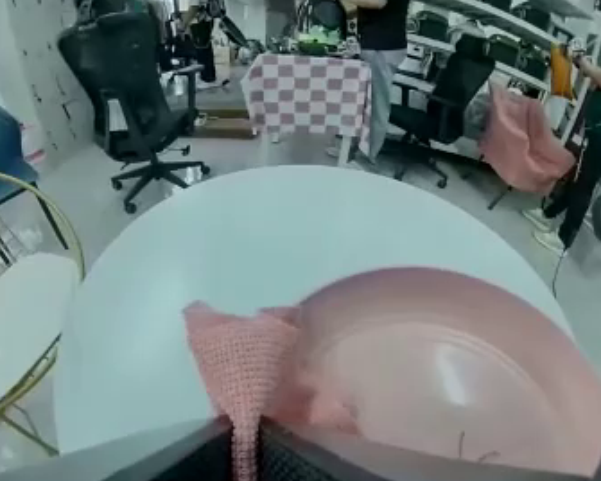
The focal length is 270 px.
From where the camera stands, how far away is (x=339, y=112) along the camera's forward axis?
151.4 centimetres

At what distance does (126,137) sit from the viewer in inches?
43.79

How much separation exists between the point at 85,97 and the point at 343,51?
7.872ft

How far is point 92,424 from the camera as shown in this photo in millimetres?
108

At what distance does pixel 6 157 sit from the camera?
2.740 ft

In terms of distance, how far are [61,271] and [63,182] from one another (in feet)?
5.907

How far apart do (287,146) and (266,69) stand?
88.0 centimetres

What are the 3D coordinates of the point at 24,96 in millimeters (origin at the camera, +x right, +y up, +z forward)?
(-2087, 1293, 1389)

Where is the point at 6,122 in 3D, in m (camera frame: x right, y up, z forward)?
(-1.344, 0.650, 0.804)

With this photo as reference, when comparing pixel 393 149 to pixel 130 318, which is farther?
pixel 393 149

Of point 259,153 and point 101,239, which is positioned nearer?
point 101,239

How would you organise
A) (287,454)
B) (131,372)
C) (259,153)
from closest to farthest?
(287,454), (131,372), (259,153)

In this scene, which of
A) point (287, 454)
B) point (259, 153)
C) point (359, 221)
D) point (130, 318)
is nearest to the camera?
point (287, 454)

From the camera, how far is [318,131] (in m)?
1.580

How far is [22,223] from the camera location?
1186 mm

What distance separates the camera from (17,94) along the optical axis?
4.476 feet

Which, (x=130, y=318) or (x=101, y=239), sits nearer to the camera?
(x=130, y=318)

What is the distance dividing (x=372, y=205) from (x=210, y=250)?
0.667ft

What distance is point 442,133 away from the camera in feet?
5.860

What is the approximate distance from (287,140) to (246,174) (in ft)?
6.953

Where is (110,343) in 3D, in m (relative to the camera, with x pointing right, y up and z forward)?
(-0.134, -0.072, 0.153)

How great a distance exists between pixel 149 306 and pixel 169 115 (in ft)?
4.245

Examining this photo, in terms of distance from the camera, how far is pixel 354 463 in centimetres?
6.5
